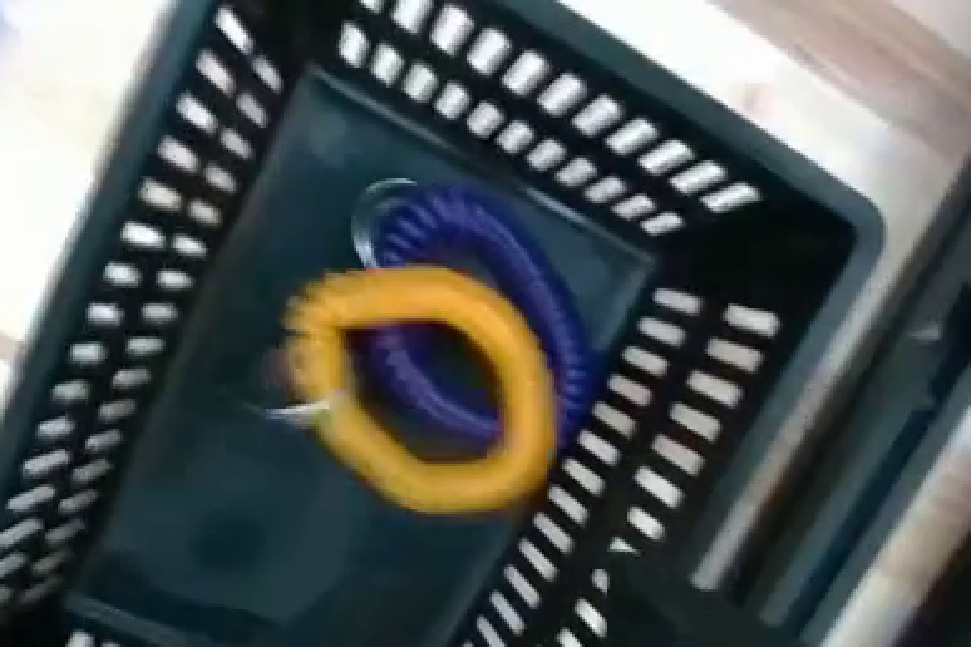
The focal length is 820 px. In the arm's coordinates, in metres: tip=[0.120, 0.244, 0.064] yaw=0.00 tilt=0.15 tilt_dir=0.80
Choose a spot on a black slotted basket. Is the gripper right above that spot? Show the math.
Black slotted basket: at (380, 415)
Where the gripper would land: (442, 450)
Gap right in the picture ≈ -0.013 m
Gap up in the picture ≈ 0.008 m
Picture right, in the arm's axes = (cos(yaw), sin(yaw)) = (cos(0.00), sin(0.00)) = (1.000, 0.000)
Picture up, in the arm's axes = (-sin(yaw), cos(yaw)) = (0.000, 1.000)
Move = gap right × picture right + gap up × picture up = -0.013 × (1.000, 0.000) + 0.008 × (0.000, 1.000) = (-0.013, 0.008) m
New position = tip + move = (0.120, 0.244) + (-0.013, 0.008) = (0.107, 0.252) m
Length of the move = √((-0.013)² + 0.008²) = 0.015 m
Lined up (within 0.02 m)? 0.015 < 0.02, so yes
